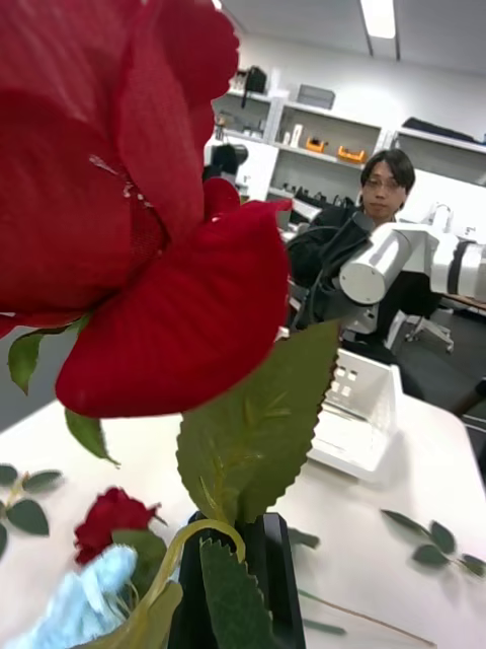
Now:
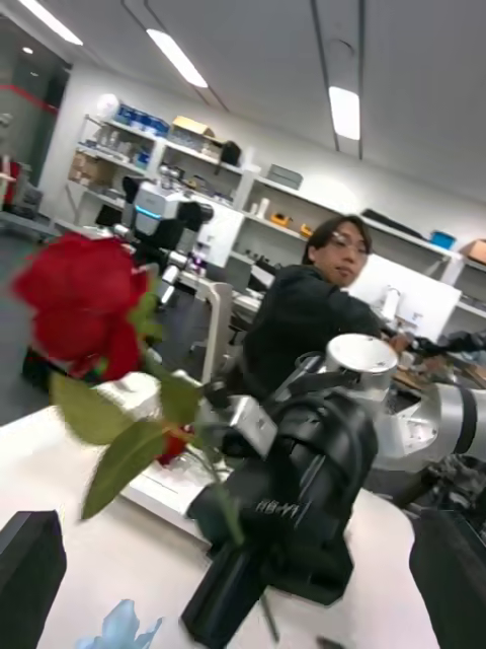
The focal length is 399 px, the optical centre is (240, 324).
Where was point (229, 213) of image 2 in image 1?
[263, 149]
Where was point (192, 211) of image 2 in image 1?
[227, 154]
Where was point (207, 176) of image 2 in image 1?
[234, 111]
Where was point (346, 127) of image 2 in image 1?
[380, 25]
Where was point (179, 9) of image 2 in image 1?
out of view
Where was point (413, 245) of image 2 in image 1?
[464, 152]
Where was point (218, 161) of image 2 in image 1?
[243, 92]
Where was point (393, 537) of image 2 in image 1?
[448, 438]
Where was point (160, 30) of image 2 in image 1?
out of view
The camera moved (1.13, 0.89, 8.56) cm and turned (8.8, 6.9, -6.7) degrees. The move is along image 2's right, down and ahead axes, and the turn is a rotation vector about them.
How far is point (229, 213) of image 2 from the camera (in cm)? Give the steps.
Same point in image 1: (263, 149)
Lens distortion: small
Corrected for the turn = (263, 149) rotated by (-8.8, -6.9, 6.7) degrees = (231, 219)
Disparity in y = 219 - 213 = 6 px, too small to triangulate
Estimated depth: about 286.6 cm
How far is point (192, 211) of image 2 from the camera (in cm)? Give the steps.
Same point in image 1: (227, 154)
Lens distortion: small
Corrected for the turn = (227, 154) rotated by (-8.8, -6.9, 6.7) degrees = (196, 218)
Disparity in y = 218 - 211 = 7 px, too small to triangulate
Estimated depth: about 202.2 cm
